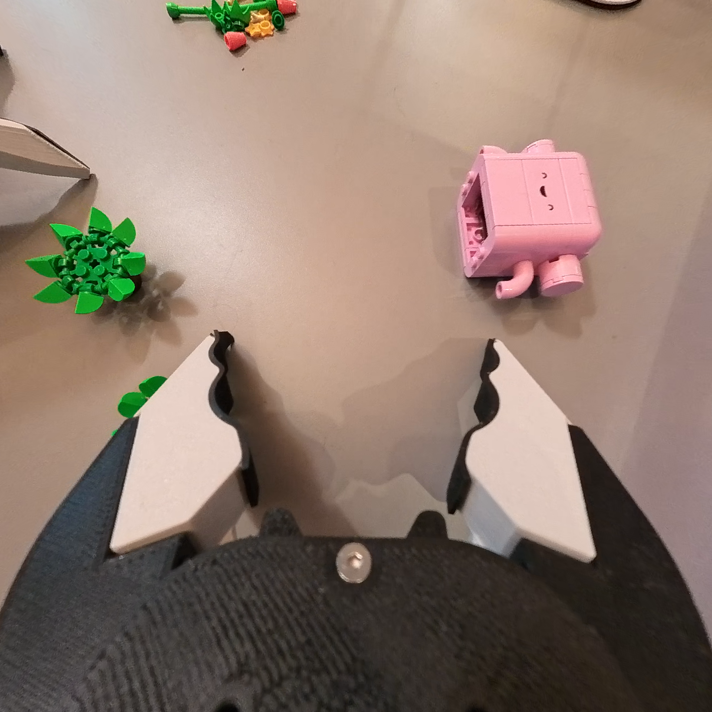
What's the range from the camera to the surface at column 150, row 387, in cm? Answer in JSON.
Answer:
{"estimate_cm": 12.4}
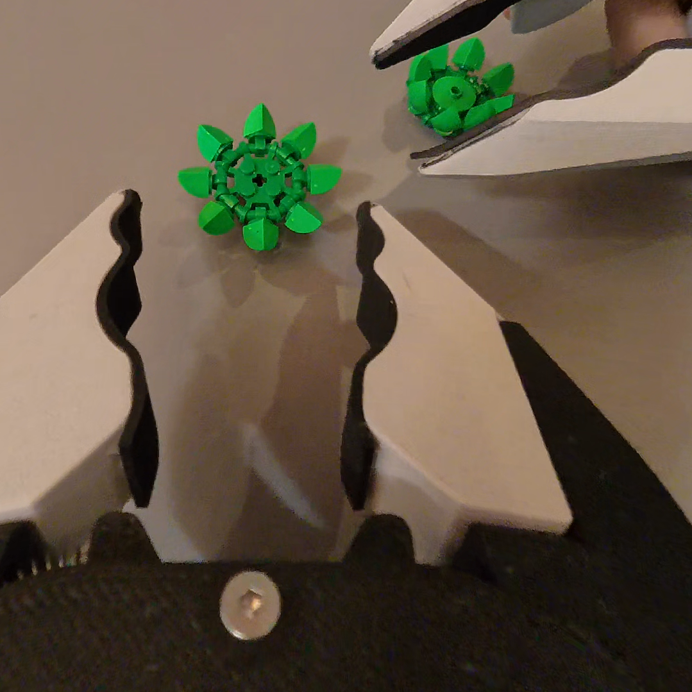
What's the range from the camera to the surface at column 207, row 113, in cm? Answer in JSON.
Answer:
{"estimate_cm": 17.6}
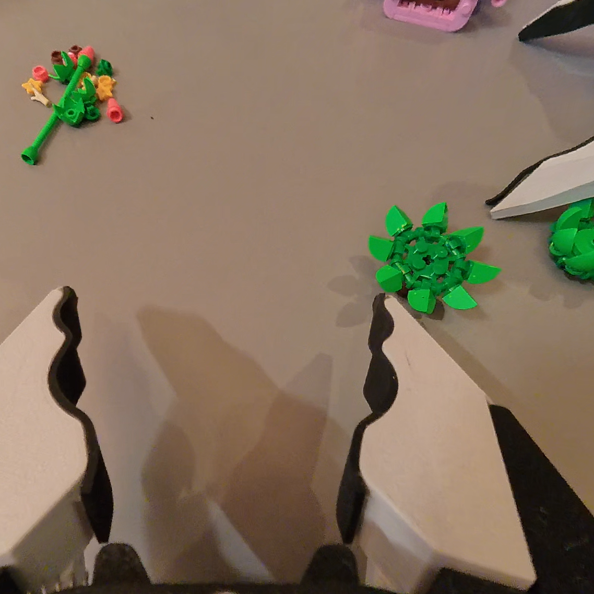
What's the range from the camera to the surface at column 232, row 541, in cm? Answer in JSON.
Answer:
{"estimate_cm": 13.6}
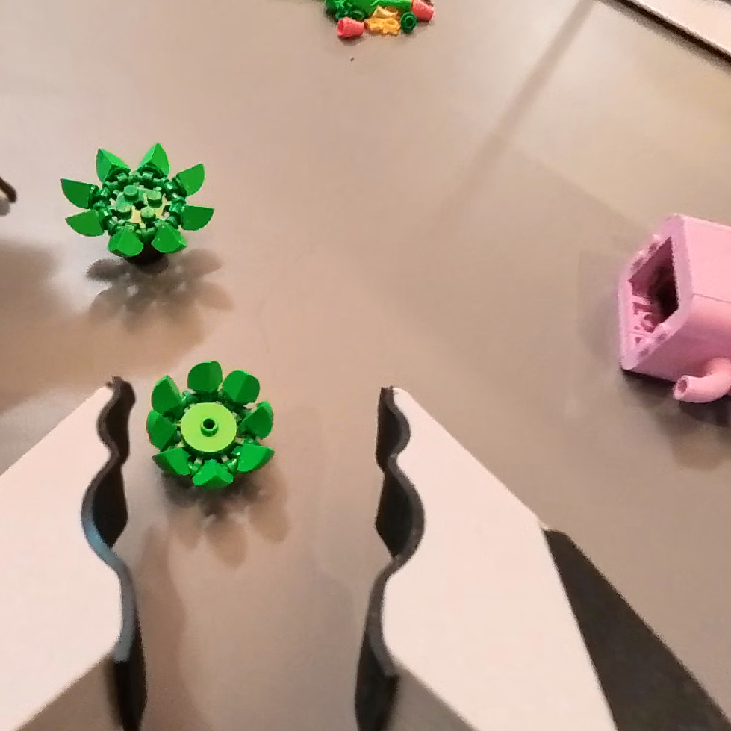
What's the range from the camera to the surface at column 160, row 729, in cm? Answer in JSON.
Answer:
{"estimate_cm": 12.9}
